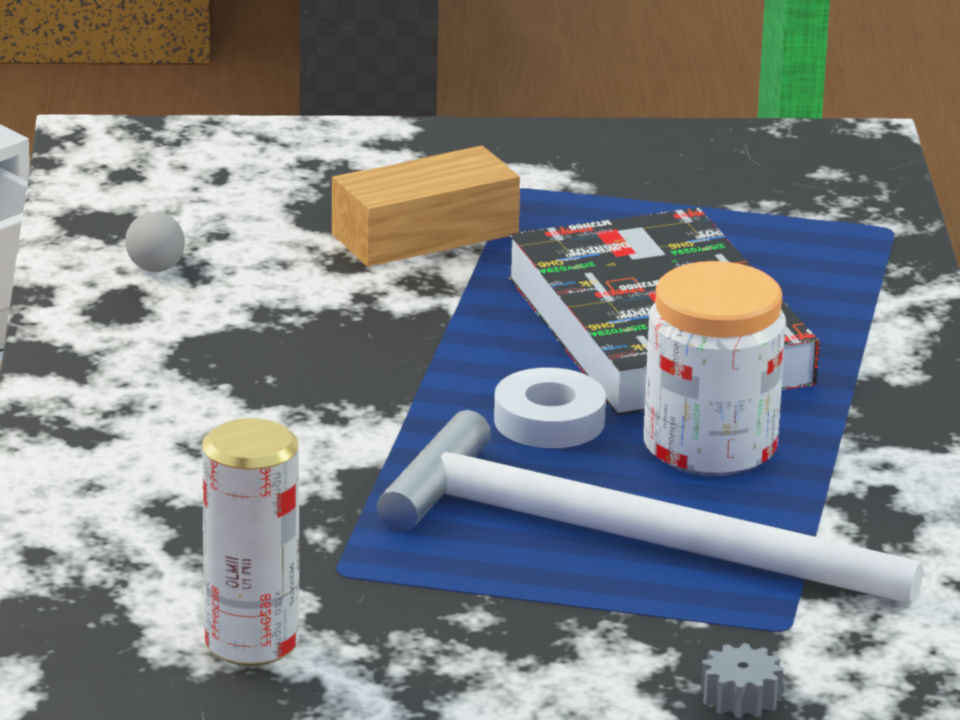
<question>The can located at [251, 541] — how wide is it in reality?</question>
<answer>Around 0.05 m.</answer>
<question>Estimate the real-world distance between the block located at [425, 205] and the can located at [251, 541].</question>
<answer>Around 0.53 m.</answer>
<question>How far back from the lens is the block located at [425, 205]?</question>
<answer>Around 2.69 m.</answer>
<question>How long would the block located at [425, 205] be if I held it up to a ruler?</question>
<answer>Around 0.13 m.</answer>
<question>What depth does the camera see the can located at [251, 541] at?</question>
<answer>Around 2.21 m.</answer>
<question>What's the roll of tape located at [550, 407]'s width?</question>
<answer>Around 0.07 m.</answer>
